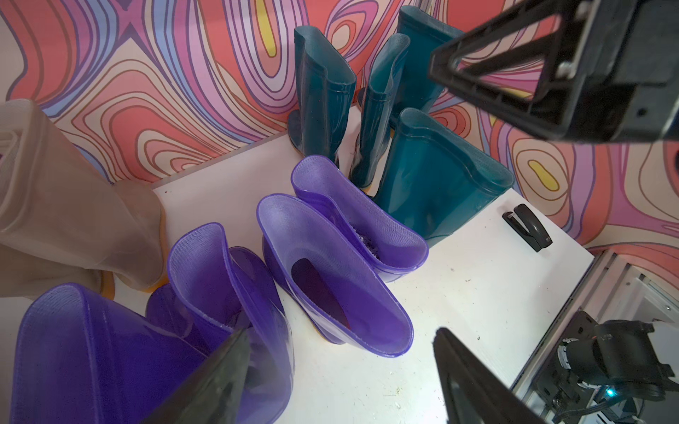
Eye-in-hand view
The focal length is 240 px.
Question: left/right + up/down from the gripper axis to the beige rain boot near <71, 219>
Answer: 11.5 in left, then 1.5 in down

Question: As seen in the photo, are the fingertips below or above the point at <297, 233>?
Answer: below

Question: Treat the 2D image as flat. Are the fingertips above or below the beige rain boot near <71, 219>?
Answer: below

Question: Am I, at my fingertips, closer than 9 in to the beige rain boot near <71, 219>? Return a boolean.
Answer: false

